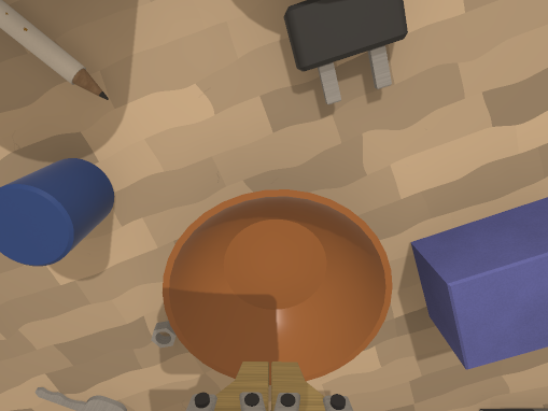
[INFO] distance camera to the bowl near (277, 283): 19.8 centimeters
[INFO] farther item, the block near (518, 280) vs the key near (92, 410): the key
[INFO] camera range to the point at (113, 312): 20.6 centimeters
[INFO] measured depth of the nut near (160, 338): 20.9 centimeters
